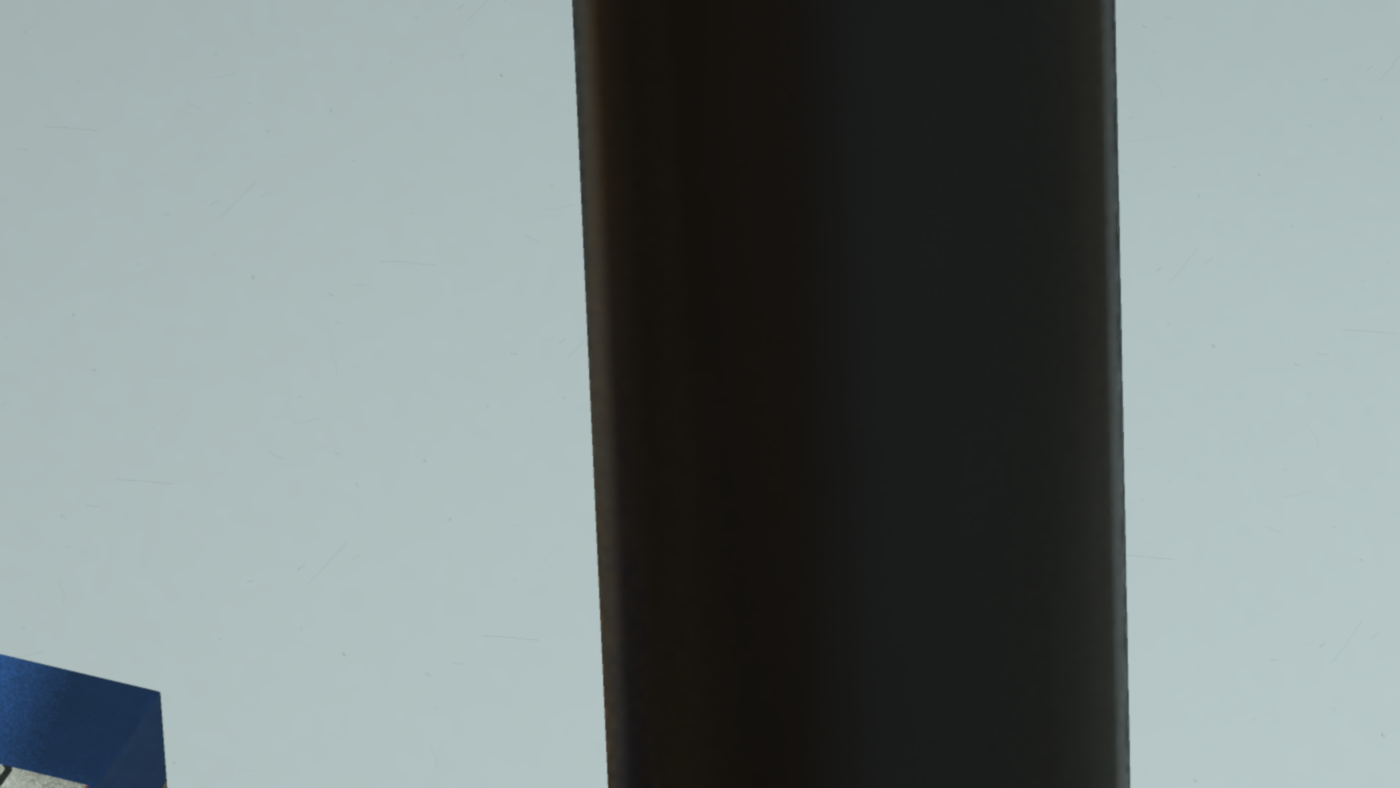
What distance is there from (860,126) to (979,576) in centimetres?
6.4

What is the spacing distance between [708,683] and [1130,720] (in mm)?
1537

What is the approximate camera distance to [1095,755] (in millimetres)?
874

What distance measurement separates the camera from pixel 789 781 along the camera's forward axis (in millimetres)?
859

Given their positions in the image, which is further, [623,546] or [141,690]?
[141,690]

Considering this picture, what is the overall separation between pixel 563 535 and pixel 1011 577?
63.93 inches

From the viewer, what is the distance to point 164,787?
1049mm

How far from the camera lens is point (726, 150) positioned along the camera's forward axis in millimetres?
835

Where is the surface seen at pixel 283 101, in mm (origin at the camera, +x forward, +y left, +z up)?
(2709, 173, 122)

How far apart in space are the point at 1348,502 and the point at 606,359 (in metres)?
1.646

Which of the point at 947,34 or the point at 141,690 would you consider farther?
the point at 141,690

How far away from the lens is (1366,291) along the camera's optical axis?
2598 mm

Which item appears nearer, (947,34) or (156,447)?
(947,34)

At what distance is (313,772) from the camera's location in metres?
2.365

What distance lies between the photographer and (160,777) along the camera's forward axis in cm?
104.6

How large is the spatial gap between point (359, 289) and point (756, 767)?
5.744 ft

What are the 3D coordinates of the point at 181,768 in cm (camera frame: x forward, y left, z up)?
(236.7, 18.8, -13.6)

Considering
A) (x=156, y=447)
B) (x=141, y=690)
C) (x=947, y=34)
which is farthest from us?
(x=156, y=447)

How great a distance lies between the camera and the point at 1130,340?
2.573 metres

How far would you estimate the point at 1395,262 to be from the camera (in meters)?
2.614

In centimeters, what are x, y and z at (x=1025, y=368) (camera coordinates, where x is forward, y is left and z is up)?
(84.7, -4.2, 0.3)

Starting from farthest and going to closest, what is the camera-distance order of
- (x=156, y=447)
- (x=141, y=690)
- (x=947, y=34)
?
(x=156, y=447), (x=141, y=690), (x=947, y=34)

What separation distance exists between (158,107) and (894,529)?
1881mm
